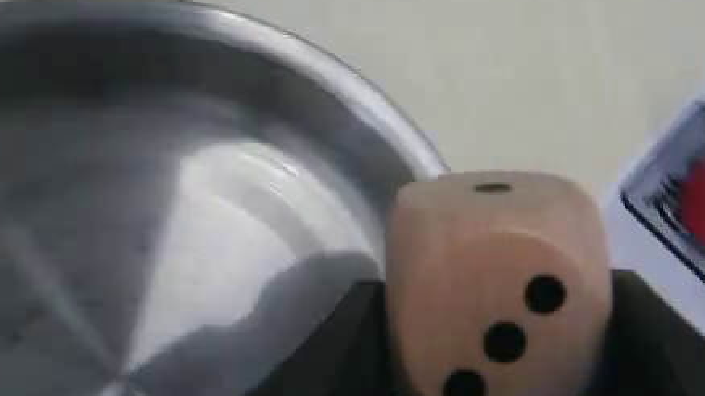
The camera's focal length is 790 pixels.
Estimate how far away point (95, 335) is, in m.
0.205
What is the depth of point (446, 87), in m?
0.248
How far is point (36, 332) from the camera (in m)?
0.202
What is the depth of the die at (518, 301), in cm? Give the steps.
Actual span: about 3.0 cm
Opposite edges: (388, 301), (610, 301)
Apparent span = 610 - 388 = 222 px
Distance from the camera = focal length * actual span / apparent span = 790 * 3.0 / 222 = 10.7 cm
